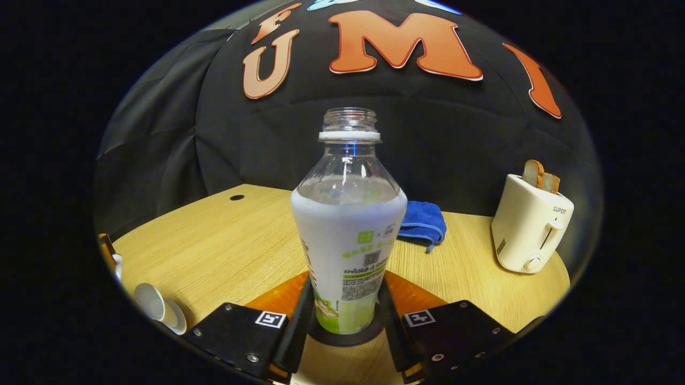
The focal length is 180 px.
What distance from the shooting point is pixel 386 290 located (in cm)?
9.9

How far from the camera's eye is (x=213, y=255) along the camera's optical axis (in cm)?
21.3

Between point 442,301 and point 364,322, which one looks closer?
point 442,301

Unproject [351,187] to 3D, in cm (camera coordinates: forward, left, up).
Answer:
(6.2, -0.3, 0.4)

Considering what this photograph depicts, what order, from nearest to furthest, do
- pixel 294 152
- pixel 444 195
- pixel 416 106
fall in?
pixel 416 106 → pixel 444 195 → pixel 294 152

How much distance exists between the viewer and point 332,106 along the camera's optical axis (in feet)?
1.138

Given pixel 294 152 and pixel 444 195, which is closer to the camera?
pixel 444 195

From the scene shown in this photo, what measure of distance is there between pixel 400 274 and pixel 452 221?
213 millimetres

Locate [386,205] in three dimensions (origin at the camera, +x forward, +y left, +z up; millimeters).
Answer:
(61, -15, -4)

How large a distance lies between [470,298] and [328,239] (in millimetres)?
228

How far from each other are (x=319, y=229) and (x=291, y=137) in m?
0.441

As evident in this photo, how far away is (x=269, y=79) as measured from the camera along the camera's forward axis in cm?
35.3

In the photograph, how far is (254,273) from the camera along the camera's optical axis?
19.1 cm

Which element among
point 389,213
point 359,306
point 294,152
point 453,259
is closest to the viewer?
point 389,213

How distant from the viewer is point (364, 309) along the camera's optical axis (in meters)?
0.091

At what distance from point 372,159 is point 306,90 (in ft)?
1.350

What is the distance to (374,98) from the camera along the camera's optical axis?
0.989 ft

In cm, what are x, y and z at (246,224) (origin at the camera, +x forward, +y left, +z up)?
(32.5, 21.3, -6.8)

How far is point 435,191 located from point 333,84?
365 mm

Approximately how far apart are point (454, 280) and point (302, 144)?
1.549ft

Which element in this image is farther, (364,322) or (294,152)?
(294,152)

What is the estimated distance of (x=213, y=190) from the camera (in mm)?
624

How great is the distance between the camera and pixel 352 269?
2.57 inches
